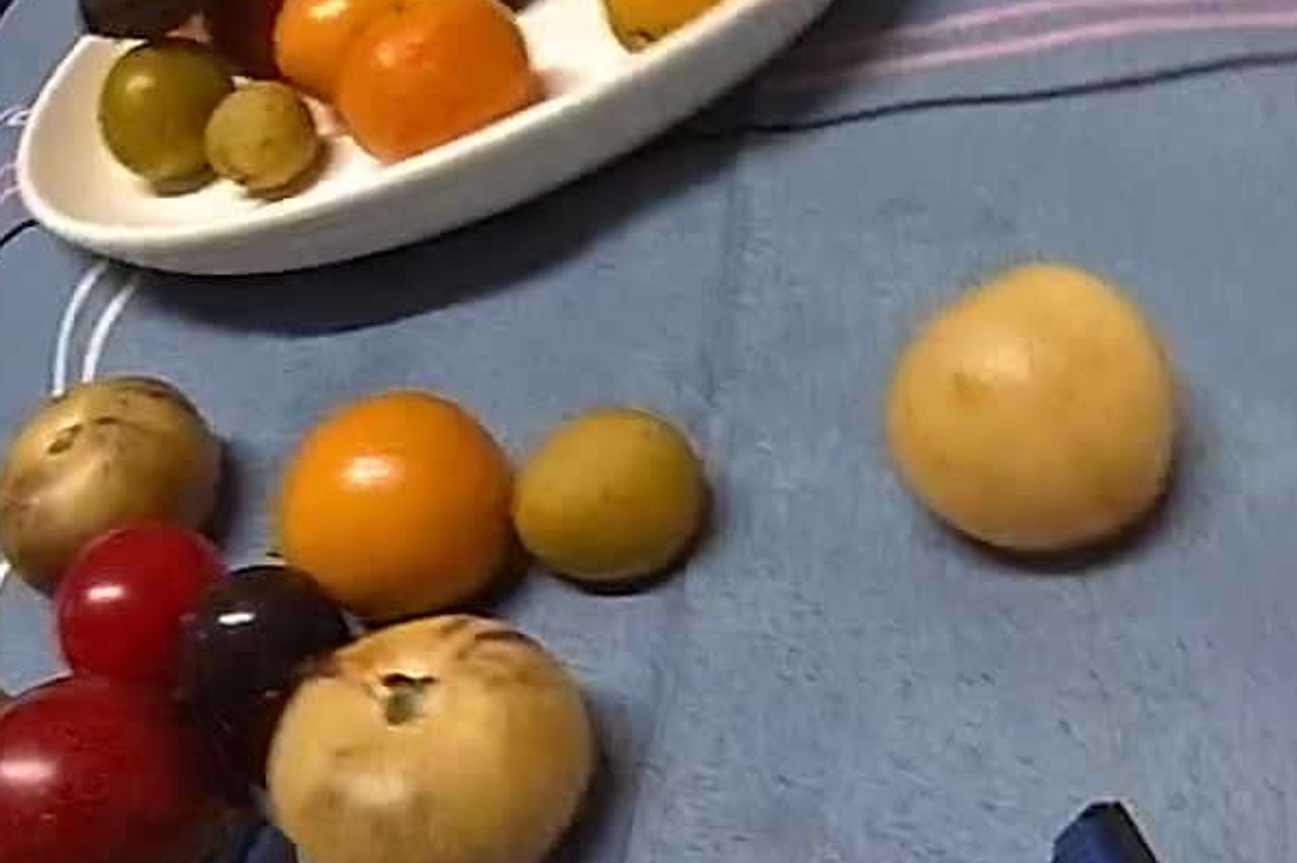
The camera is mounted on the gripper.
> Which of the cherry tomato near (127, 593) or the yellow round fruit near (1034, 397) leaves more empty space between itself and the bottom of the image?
the yellow round fruit
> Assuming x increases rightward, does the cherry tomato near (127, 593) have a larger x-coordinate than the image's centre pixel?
no
